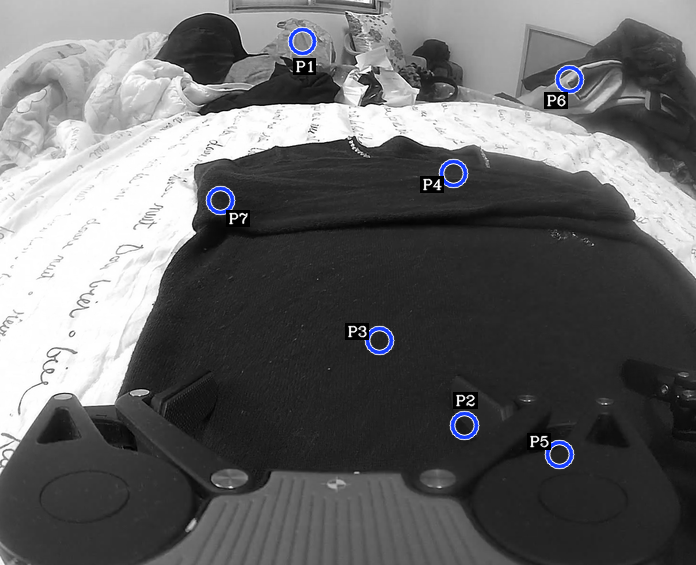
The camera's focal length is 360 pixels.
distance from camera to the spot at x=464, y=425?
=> About 130 mm.
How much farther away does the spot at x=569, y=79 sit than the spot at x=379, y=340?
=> About 982 mm.
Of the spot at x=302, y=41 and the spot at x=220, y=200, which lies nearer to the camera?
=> The spot at x=220, y=200.
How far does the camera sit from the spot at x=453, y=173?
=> About 328 mm.
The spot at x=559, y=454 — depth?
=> About 60 mm.
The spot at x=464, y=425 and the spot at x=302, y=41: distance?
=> About 1556 mm.
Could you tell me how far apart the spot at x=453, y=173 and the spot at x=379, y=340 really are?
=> About 231 mm.
